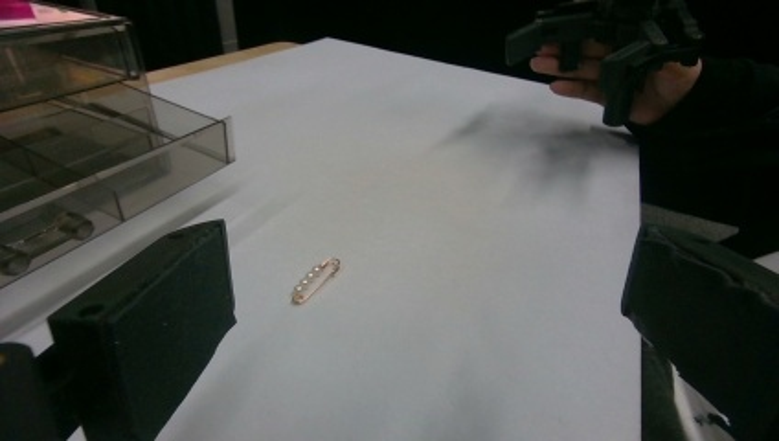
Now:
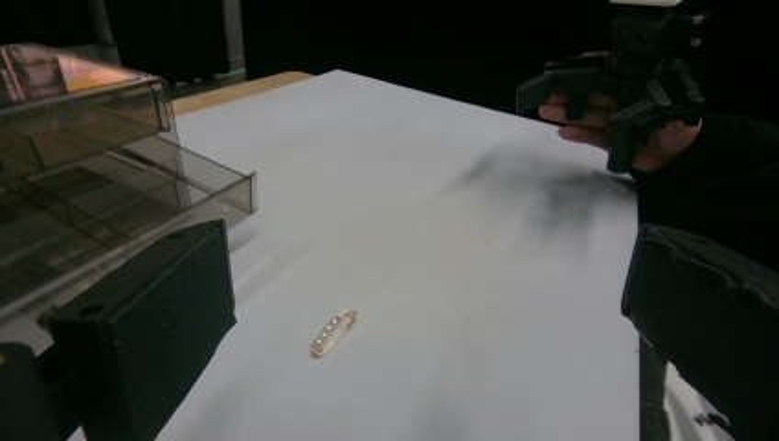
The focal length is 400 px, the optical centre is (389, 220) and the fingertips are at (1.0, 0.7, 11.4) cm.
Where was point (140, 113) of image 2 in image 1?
[105, 60]
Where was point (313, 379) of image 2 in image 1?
[294, 326]
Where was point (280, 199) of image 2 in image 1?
[261, 156]
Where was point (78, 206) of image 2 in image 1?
[37, 156]
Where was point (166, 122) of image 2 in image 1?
[134, 69]
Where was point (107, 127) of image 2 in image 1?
[68, 78]
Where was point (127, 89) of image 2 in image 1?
[83, 27]
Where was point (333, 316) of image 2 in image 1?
[316, 264]
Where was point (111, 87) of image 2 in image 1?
[62, 24]
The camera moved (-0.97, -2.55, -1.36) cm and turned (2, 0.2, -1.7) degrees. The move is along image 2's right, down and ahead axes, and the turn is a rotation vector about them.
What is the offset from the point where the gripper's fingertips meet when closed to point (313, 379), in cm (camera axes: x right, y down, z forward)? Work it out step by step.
In image 1: (294, 326)
Lens distortion: small
Corrected for the turn = (294, 326) rotated by (-2, -0.2, 1.7) degrees = (288, 338)
Shift in y = 338 - 379 = -41 px
Pixels from centre = 338 - 220 = 118 px
Depth = (focal length × move down - pixels from centre × move ahead) / shift = (400 × (-2.55) - 118 × (-1.36)) / (-41) = (-1020 - (-160.48)) / (-41) = -859.52 / (-41) = 21.0 cm
Right of the camera = (x - centre x) × depth / focal length = (313 - 389) × 21.0 / 400 = -4.0 cm
Down from the camera = (y - centre y) × depth / focal length = (379 - 220) × 21.0 / 400 = 8.3 cm
From the fingertips = (right, down, depth) - fingertips = (-4.0, 8.3, 21.0) - (1.0, 0.7, 11.4) = (-5.0, 7.6, 9.6) cm
Between the fingers? no
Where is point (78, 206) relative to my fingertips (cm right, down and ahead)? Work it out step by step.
In image 1: (37, 156)
Lens distortion: small
Corrected for the turn = (37, 156) rotated by (-2, -0.2, 1.7) degrees = (38, 160)
Shift in y = 160 - 206 = -46 px
Pixels from centre = 160 - 220 = -60 px
Depth = (focal length × move down - pixels from centre × move ahead) / shift = (400 × (-2.55) - (-60) × (-1.36)) / (-46) = (-1020 - 81.6) / (-46) = -1101.6 / (-46) = 23.9 cm
Right of the camera ≈ -18.8 cm
Down from the camera ≈ -0.9 cm
From the fingertips = (right, down, depth) - fingertips = (-18.8, -0.9, 23.9) - (1.0, 0.7, 11.4) = (-19.8, -1.6, 12.5) cm
Between the fingers? no
